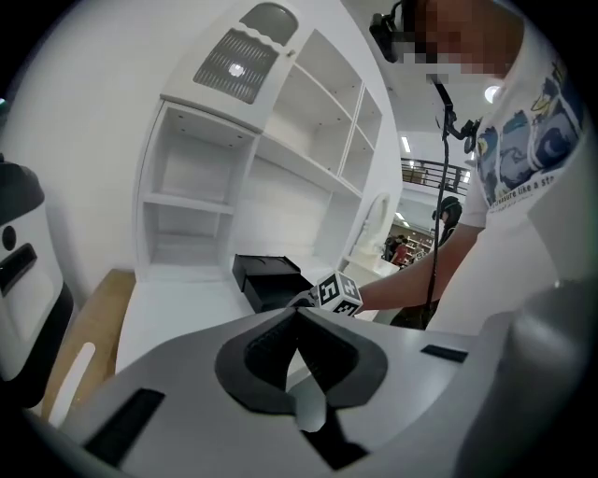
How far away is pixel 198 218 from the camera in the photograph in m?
0.529

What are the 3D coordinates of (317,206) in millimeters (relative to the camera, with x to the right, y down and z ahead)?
(138, -225, 930)

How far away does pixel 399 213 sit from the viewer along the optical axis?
383.7cm

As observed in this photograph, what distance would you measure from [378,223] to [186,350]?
6.670 ft

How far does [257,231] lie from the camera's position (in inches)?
29.03

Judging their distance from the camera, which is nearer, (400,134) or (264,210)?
(264,210)

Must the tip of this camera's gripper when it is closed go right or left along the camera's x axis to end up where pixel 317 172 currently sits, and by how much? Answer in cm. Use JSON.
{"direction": "right", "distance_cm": 8.4}

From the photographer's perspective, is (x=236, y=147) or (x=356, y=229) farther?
(x=356, y=229)

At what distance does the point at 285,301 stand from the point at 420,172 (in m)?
4.826

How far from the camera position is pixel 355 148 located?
770mm

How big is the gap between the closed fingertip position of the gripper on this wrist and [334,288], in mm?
165

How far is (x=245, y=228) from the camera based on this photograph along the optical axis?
0.689 m

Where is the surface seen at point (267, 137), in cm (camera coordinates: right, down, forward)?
(-8.7, -31.0, 36.6)

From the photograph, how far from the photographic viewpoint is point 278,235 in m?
0.829

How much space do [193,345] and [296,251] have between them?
0.913 metres

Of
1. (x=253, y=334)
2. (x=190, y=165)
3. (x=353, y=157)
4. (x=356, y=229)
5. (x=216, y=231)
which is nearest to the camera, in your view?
(x=253, y=334)

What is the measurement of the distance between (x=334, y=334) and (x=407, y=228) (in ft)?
17.431

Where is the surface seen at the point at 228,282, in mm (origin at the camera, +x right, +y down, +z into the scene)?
(-245, 153, 466)

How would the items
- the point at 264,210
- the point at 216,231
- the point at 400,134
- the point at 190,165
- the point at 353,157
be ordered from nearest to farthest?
1. the point at 190,165
2. the point at 216,231
3. the point at 264,210
4. the point at 353,157
5. the point at 400,134

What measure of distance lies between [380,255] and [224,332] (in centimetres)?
218.1

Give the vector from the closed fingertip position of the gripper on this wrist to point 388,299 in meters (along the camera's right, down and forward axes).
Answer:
(0.200, 0.082, 0.164)

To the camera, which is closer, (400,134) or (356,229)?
(356,229)

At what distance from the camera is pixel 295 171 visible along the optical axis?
0.683 metres

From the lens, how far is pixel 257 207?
69.0cm

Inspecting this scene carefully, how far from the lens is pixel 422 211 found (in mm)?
3188

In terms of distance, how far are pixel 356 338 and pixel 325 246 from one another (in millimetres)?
955

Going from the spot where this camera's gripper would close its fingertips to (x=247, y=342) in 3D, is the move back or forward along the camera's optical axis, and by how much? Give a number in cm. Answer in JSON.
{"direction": "back", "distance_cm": 5.1}
